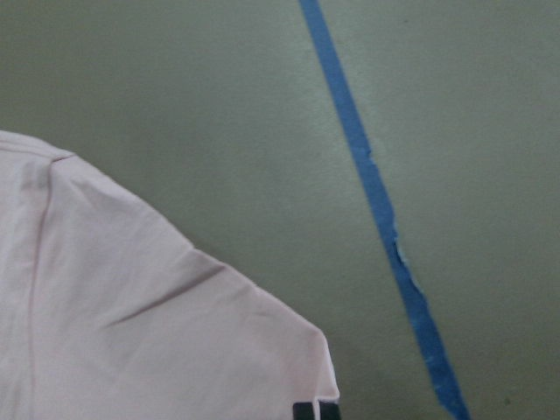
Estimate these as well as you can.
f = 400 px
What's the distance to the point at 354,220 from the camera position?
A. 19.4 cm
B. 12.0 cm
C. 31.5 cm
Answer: A
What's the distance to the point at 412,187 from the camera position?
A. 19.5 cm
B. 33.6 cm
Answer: A
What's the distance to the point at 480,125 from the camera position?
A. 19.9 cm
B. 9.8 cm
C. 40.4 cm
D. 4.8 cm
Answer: A
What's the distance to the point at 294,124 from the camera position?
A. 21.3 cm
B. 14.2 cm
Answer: A
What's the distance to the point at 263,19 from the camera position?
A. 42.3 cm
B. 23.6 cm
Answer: B
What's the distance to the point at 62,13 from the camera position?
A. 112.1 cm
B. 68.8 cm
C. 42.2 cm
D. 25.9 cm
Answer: D
